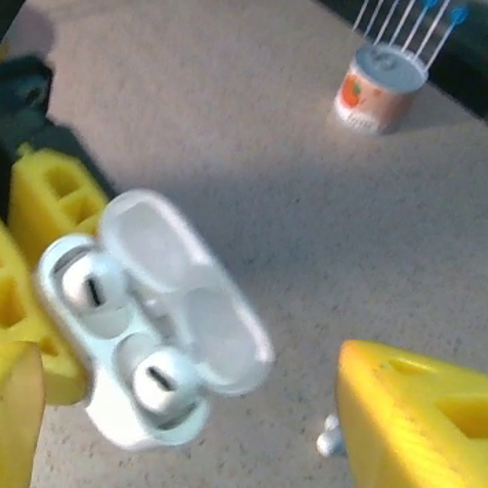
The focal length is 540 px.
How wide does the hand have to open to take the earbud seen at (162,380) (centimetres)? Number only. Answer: 1.6
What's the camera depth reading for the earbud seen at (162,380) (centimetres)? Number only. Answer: 13.0
